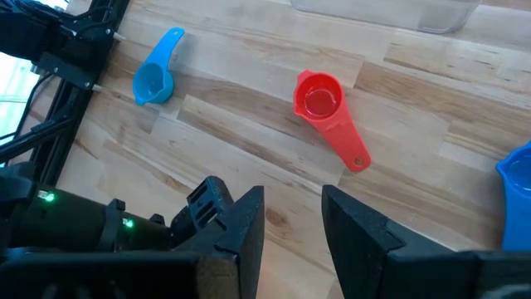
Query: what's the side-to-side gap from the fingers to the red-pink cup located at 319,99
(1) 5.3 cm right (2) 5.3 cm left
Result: 1
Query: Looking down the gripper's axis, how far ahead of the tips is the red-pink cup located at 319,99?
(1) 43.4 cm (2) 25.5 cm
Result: 2
